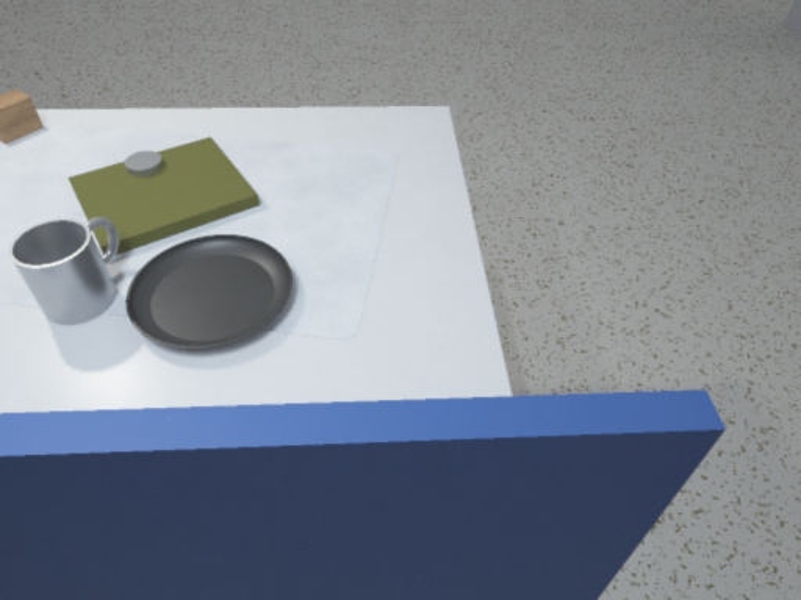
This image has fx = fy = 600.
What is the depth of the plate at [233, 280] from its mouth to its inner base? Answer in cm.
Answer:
1.4
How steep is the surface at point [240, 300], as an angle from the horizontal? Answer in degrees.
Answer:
0
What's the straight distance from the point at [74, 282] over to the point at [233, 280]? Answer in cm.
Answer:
15.8
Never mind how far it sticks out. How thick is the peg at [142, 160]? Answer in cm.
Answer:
4.6
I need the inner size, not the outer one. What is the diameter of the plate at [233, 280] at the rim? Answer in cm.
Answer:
16.8
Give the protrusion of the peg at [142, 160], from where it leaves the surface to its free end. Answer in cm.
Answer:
1.0
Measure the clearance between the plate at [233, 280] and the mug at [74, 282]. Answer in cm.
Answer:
1.9
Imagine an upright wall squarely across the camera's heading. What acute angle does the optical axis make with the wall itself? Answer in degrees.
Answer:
44
